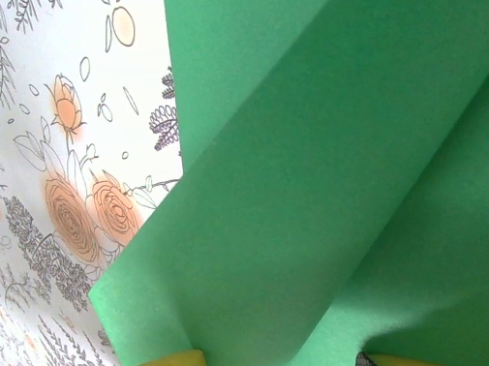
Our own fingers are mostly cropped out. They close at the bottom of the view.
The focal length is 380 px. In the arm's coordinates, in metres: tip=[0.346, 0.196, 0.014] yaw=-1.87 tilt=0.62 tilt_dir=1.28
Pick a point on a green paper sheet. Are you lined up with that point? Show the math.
Green paper sheet: pixel (320, 136)
Where the gripper would land if lowered straight down: (291, 364)
Offset right in the image ≈ 0.008 m
Offset up in the image ≈ 0.058 m
Image right, in the arm's axes = (cos(yaw), sin(yaw)) = (cos(-1.87), sin(-1.87)) = (-0.295, -0.956)
Image up, in the arm's axes = (-sin(yaw), cos(yaw)) = (0.956, -0.295)
Move = offset right · image right + offset up · image up = 0.008 · (-0.295, -0.956) + 0.058 · (0.956, -0.295) = (0.053, -0.025) m
Target = tip + move = (0.346, 0.196) + (0.053, -0.025) = (0.399, 0.171) m
Length of the move = √(0.053² + (-0.025)²) = 0.059 m
Lined up (within 0.02 m)? 0.059 ≥ 0.02, so no
